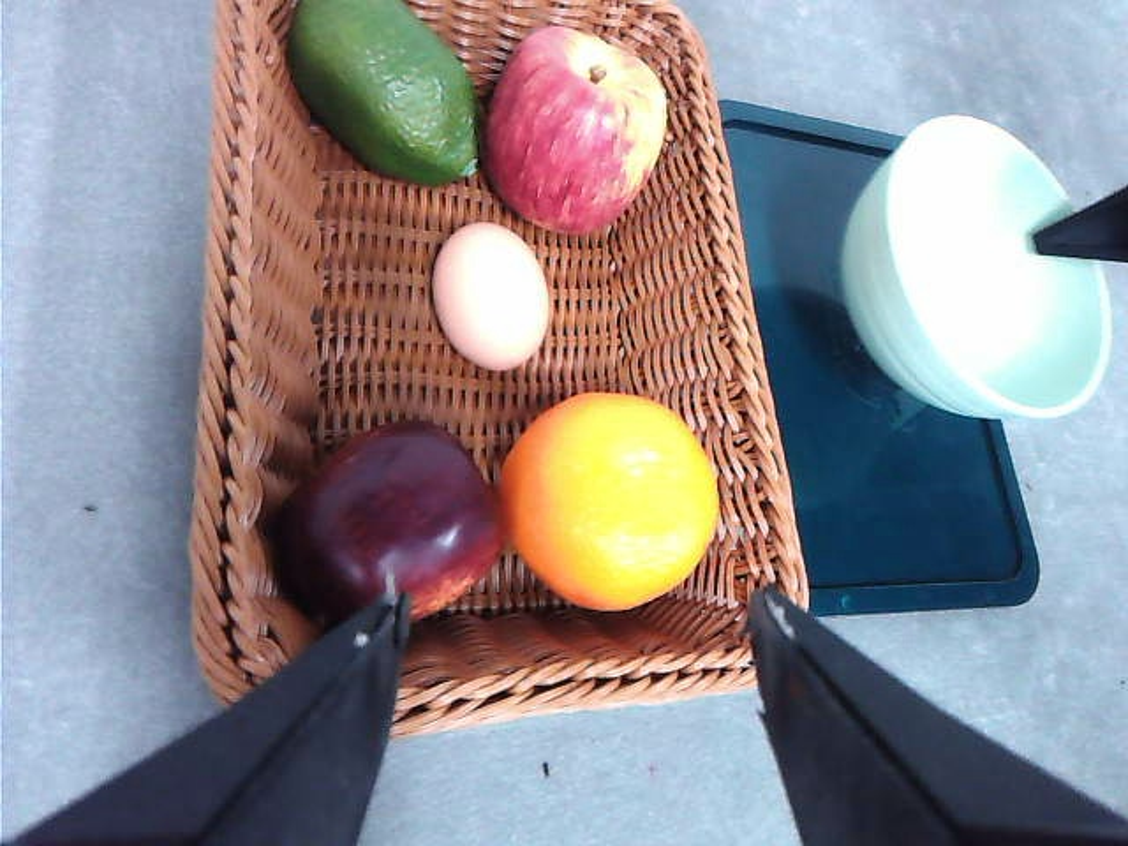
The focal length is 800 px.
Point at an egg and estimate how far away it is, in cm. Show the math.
Pixel: (487, 281)
Endpoints: (476, 225), (505, 368)
Apparent size = sqrt((505 - 476)^2 + (368 - 225)^2) = 146 px
Actual size ≈ 5.6 cm
Distance = focal length * actual size / apparent size = 800 * 5.6 / 146 = 30.7 cm
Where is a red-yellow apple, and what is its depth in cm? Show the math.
Pixel: (577, 110)
Endpoints: (529, 217), (614, 47)
Apparent size = sqrt((614 - 529)^2 + (217 - 47)^2) = 190 px
Actual size ≈ 7.5 cm
Distance = focal length * actual size / apparent size = 800 * 7.5 / 190 = 31.6 cm
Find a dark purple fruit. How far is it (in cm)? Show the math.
Pixel: (397, 503)
Endpoints: (300, 601), (472, 464)
Apparent size = sqrt((472 - 300)^2 + (601 - 464)^2) = 220 px
Actual size ≈ 6.6 cm
Distance = focal length * actual size / apparent size = 800 * 6.6 / 220 = 24.0 cm
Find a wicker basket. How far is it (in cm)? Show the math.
Pixel: (326, 348)
Endpoints: (203, 366), (764, 366)
Apparent size = 764 - 203 = 561 px
Actual size ≈ 19.6 cm
Distance = focal length * actual size / apparent size = 800 * 19.6 / 561 = 28.0 cm
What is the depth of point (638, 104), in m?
0.307
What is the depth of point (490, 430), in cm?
31.9
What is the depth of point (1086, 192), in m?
0.543
